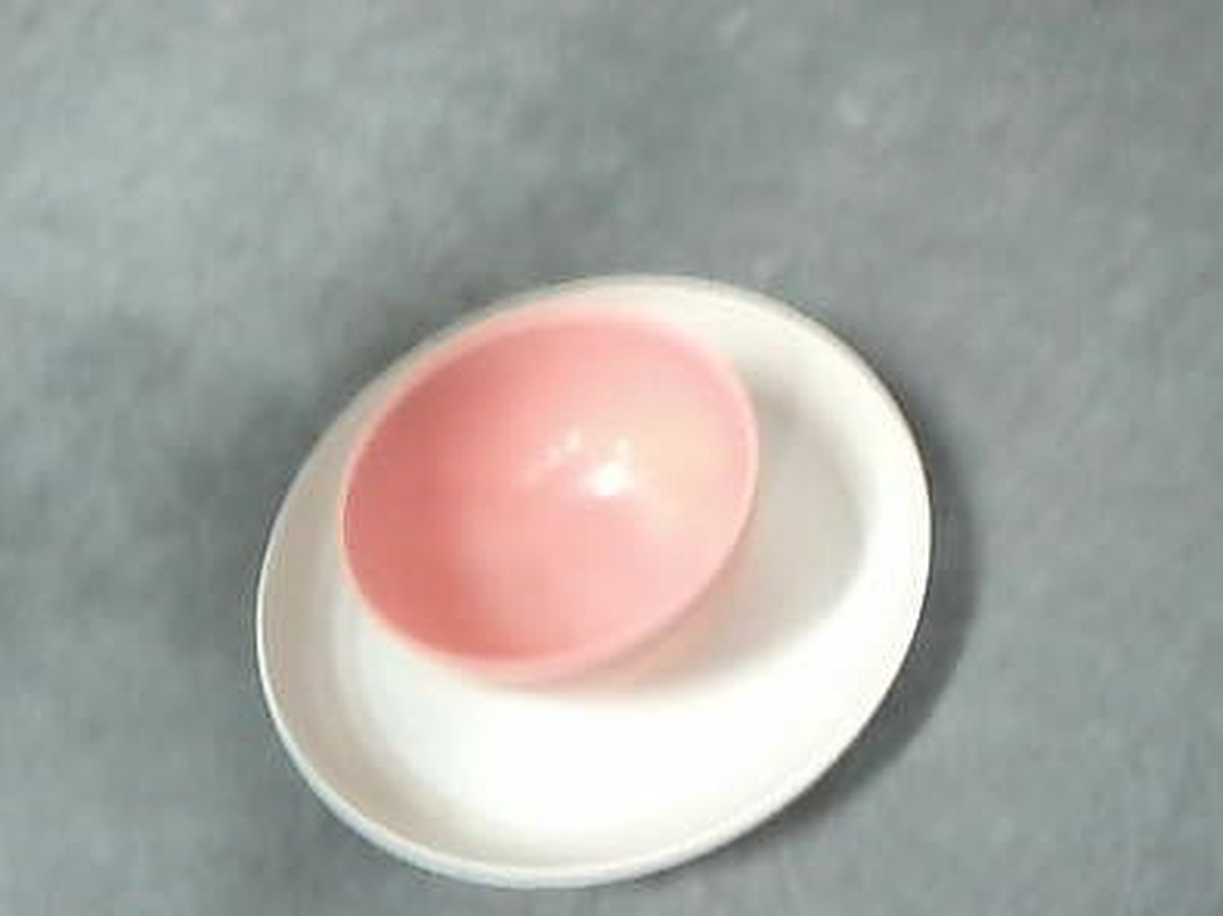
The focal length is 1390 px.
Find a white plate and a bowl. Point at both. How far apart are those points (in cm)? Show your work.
White plate: pixel (608, 775), depth ≈ 39.4 cm
Bowl: pixel (555, 475), depth ≈ 43.3 cm
Offset in the image plane ≈ 9.1 cm
Depth offset = 43.3 - 39.4 = 3.9 cm
Straight-line distance = √(offset in the image plane² + depth offset²) = √(9.1² + 3.9²) = 9.9 cm
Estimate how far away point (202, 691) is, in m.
0.449
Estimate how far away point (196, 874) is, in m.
0.419
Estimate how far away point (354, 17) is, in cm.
58.3
